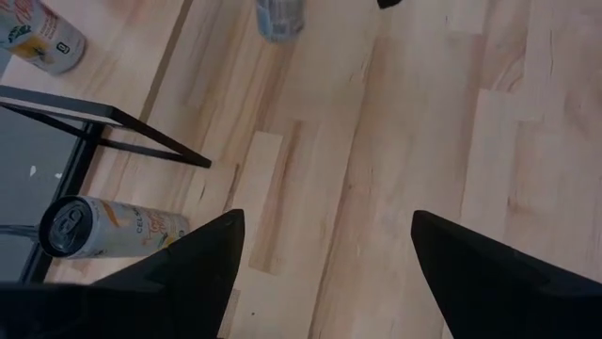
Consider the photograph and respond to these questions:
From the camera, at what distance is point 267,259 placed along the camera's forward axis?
1.242ft

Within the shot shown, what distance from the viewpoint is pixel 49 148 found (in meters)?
0.47

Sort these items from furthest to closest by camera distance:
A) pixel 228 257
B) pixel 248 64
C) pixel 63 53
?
pixel 248 64 > pixel 63 53 > pixel 228 257

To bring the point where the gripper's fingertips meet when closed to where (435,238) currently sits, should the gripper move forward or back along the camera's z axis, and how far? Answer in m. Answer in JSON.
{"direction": "back", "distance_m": 0.020}

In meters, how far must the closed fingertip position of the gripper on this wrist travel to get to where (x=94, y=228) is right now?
0.25

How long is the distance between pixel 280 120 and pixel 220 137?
0.09 m

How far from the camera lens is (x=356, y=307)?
0.35 meters

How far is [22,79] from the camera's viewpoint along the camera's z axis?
1.077 feet

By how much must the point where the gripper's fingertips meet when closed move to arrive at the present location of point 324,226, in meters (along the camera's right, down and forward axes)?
(0.016, 0.047, 0.265)

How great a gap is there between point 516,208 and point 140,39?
1.460 ft

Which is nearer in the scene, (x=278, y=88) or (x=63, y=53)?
(x=63, y=53)

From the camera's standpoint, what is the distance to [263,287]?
0.37 meters

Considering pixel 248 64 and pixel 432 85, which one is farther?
pixel 248 64

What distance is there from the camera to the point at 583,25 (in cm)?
37.0

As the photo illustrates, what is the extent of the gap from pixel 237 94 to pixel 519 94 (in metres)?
0.37

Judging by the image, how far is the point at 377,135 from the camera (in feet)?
1.28

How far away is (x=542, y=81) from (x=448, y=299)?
0.40m

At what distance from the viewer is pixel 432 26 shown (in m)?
0.41

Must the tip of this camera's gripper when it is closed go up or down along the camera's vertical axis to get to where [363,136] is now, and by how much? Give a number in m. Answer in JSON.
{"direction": "up", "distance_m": 0.066}

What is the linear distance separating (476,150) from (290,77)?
0.26m

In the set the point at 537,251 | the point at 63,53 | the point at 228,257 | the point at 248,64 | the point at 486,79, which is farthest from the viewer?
the point at 248,64

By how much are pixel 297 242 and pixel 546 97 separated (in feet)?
1.13

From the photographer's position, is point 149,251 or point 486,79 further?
point 486,79

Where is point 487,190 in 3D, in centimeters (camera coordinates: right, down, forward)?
(21.3, 2.1, 34.8)

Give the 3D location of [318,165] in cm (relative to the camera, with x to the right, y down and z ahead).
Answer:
(2.0, -0.9, 39.5)

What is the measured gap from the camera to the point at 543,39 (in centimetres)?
37.6

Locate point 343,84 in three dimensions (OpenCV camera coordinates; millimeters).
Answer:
(55, -120, 415)
